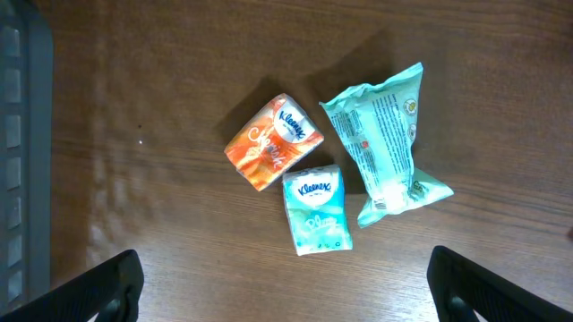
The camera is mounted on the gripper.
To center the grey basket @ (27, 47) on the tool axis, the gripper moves 9.1in to the left and 2.0in up.
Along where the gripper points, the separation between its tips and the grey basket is 8.0in.
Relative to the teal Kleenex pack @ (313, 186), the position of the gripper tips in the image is lower.
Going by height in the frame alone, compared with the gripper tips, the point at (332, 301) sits lower.
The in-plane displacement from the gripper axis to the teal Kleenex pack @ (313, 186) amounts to 0.9in to the right and 2.3in down.
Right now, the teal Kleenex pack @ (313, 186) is 6.2in from the gripper tips.
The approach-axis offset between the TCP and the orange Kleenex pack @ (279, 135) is 6.5in.
